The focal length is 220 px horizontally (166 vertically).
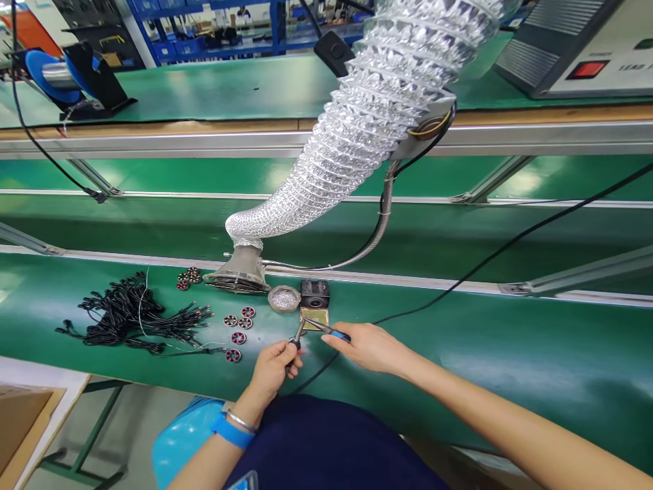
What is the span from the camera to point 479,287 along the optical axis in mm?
764

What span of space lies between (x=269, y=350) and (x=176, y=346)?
0.994 feet

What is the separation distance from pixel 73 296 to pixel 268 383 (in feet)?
2.384

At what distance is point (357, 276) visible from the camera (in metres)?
0.677

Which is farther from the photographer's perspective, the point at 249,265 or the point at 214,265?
the point at 214,265

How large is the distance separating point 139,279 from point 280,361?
1.807 feet

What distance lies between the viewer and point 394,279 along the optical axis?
69.1 centimetres

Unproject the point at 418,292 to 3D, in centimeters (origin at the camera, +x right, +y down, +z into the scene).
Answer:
(24.7, 17.9, 72.4)

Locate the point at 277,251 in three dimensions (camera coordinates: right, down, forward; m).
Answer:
(-0.253, 0.043, 1.108)

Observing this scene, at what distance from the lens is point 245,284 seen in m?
0.473

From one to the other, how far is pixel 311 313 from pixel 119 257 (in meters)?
0.727

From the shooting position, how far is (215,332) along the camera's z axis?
1.652 feet

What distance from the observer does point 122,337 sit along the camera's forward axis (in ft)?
1.450

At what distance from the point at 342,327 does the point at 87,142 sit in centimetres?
55.8

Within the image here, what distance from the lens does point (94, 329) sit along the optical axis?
43.3 cm

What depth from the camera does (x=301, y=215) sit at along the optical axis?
1.045 feet

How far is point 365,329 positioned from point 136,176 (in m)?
1.285

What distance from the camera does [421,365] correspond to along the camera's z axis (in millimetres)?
315

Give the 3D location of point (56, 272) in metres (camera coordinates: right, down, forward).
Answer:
(-0.961, 0.129, 0.536)
